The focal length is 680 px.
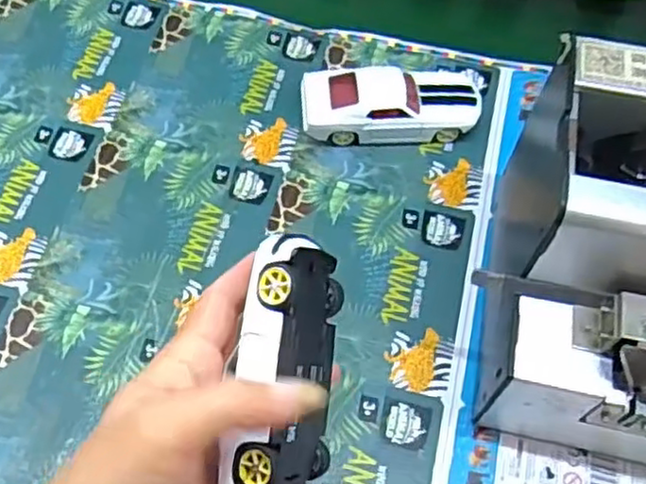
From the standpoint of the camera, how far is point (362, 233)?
0.482 m

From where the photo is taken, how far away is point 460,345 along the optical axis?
44.0 centimetres

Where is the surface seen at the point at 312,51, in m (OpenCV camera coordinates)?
(-0.010, -0.155, 0.572)

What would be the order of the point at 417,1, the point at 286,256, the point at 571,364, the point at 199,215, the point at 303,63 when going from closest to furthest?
the point at 286,256 → the point at 571,364 → the point at 199,215 → the point at 303,63 → the point at 417,1

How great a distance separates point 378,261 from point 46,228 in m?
0.231

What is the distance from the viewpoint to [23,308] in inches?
17.00

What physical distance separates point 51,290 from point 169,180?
0.380 feet

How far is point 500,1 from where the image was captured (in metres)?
0.676

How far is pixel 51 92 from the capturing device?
53.3 cm

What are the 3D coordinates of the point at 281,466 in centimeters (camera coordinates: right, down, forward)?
(-1.8, 9.7, 28.9)

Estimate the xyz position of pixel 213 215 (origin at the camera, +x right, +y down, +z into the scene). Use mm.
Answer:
(-78, -18, 481)

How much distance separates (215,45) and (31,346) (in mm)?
288

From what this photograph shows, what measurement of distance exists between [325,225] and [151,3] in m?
0.267

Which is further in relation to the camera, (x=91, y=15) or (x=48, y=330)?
(x=91, y=15)

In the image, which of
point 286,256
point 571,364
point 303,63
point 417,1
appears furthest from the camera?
point 417,1

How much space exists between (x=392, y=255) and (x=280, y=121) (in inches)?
5.56

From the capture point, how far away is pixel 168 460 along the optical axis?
236 mm

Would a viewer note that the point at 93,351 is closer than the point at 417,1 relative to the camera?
Yes

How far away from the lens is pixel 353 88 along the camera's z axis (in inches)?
20.06

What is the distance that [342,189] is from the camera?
1.647 feet

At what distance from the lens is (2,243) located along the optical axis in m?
0.459

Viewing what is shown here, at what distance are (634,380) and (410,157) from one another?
0.238 meters

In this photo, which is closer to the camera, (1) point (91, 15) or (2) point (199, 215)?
(2) point (199, 215)
